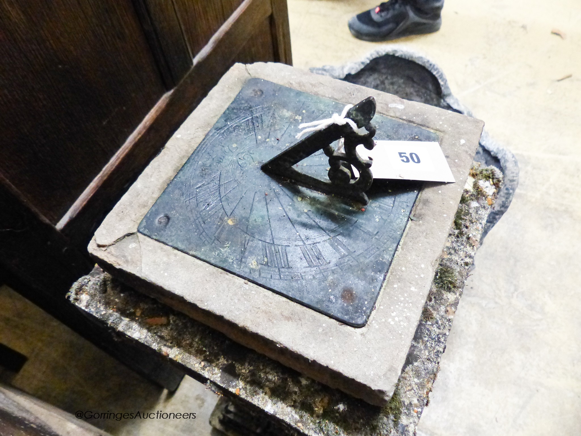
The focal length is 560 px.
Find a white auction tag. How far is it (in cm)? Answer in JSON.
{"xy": [408, 160], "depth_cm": 59.3}
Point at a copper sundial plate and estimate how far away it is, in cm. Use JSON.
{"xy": [284, 211], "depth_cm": 57.4}
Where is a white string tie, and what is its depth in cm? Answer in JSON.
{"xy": [328, 123], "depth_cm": 54.0}
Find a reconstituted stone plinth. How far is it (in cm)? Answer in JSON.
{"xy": [277, 313], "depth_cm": 52.5}
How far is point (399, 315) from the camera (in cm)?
52.0
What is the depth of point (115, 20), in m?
0.614
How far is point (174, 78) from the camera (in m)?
0.718
